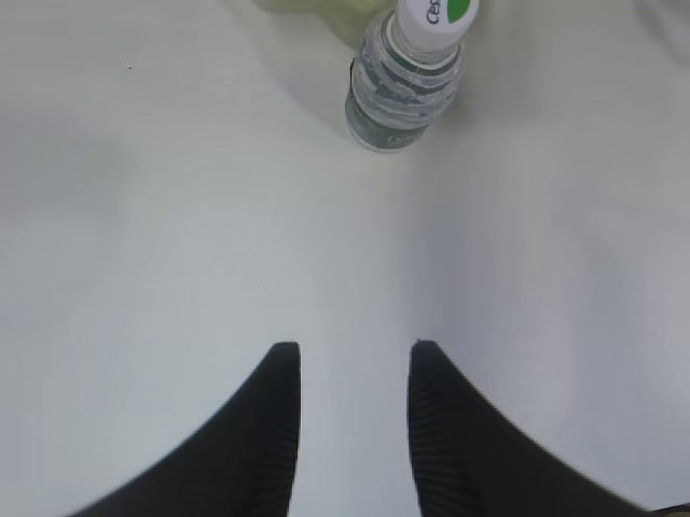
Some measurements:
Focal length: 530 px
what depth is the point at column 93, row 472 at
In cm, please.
roughly 37.4 centimeters

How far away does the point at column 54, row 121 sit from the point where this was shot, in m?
roughly 0.383 meters

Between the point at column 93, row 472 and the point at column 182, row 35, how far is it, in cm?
roughly 31.8 centimeters

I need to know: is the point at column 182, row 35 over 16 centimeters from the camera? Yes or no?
yes

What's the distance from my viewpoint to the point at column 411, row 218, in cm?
roughly 39.3 centimeters

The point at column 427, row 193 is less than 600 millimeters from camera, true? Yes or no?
yes

